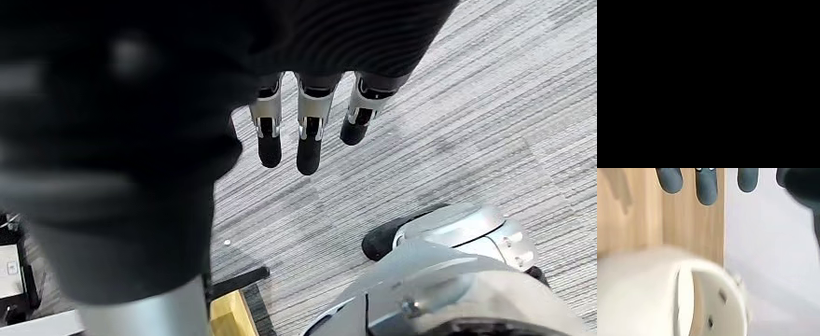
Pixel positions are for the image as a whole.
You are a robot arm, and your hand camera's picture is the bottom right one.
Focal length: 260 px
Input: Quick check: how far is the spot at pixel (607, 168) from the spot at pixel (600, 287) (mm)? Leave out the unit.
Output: 67
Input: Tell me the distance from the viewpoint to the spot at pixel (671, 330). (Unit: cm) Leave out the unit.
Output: 11
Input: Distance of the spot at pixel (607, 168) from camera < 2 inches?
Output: nope
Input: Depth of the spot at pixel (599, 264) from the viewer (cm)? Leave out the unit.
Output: 12
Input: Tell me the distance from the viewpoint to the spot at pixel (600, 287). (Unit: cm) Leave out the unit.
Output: 10
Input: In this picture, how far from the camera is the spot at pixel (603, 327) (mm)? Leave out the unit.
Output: 97
